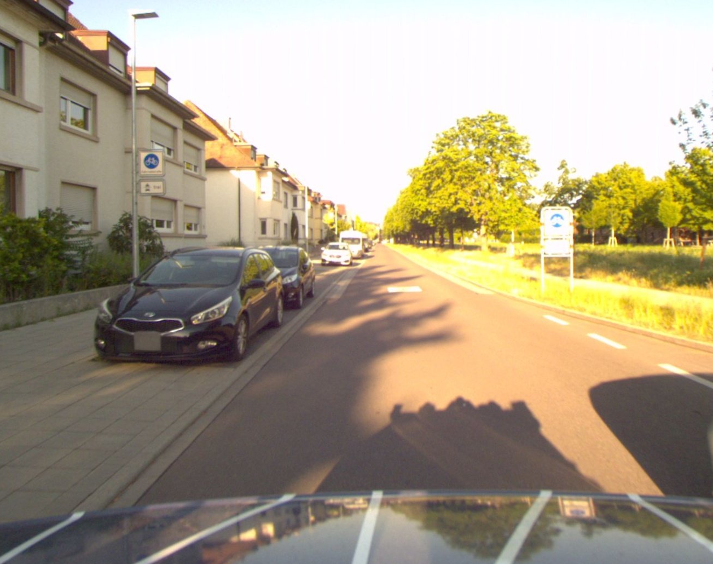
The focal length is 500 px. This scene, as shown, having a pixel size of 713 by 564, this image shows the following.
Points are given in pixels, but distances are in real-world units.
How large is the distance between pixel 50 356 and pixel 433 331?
584 cm

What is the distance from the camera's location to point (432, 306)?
11.9m

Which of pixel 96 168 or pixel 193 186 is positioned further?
pixel 193 186

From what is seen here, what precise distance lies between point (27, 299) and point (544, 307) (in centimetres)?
1035

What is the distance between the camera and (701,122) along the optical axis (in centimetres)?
1278

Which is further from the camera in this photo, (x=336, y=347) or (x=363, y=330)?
(x=363, y=330)

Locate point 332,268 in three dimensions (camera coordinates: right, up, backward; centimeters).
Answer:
(-125, 87, -2874)

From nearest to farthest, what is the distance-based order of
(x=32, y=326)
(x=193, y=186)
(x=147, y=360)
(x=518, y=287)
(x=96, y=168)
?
(x=147, y=360) → (x=32, y=326) → (x=518, y=287) → (x=96, y=168) → (x=193, y=186)

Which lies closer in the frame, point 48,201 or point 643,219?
point 48,201

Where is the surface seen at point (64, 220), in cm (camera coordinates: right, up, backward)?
(-780, 170, -1371)

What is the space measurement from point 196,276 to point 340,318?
14.3 feet

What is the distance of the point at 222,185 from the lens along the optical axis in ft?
121

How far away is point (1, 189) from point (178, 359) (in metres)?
9.62

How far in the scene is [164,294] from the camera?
22.6ft

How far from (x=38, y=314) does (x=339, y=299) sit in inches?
297

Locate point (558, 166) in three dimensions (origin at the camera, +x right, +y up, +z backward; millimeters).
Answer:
(10283, 5852, -24257)

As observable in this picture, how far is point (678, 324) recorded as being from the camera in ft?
24.7

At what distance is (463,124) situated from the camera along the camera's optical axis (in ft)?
133

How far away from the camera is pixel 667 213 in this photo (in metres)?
45.9

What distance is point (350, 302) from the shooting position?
45.9ft

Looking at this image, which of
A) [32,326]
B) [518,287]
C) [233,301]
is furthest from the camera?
[518,287]

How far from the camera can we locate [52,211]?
1426 cm

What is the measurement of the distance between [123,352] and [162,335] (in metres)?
0.44
